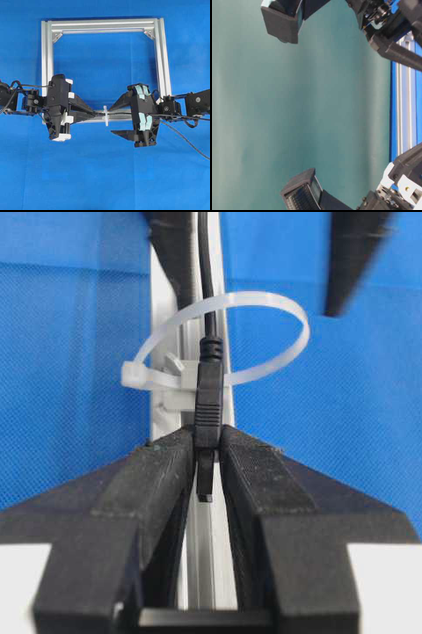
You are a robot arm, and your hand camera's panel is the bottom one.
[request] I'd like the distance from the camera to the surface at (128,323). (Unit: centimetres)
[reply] It's roughly 24.6 centimetres from the lens.
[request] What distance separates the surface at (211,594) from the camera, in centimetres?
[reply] Maybe 18.7 centimetres.
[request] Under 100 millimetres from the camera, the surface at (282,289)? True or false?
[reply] False.
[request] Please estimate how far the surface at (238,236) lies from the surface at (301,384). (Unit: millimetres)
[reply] Roughly 87 millimetres in a straight line.
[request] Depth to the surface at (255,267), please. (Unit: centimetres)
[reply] The depth is 26.9 centimetres.
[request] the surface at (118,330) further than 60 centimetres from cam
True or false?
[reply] False.
